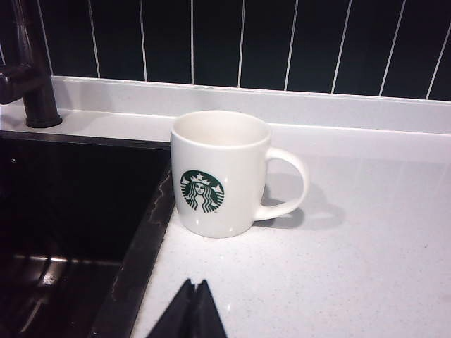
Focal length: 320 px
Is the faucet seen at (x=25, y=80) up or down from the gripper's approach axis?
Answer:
down
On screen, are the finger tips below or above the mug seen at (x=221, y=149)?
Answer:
below
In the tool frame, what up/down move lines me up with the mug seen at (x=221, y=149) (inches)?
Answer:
down 1.2 in
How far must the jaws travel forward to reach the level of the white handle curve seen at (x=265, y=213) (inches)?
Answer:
6.4 in
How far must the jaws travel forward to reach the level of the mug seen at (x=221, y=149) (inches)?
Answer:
5.8 in
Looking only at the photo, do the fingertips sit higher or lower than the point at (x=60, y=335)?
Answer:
higher
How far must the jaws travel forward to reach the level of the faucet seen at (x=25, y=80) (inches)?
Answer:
14.0 in
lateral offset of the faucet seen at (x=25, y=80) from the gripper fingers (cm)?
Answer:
left 26.8 cm
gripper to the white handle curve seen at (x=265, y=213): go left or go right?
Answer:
right
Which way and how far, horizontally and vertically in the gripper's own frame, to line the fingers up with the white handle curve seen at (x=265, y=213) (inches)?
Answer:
right 1.5 in, down 4.1 in
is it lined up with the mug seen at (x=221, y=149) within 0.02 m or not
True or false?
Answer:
false
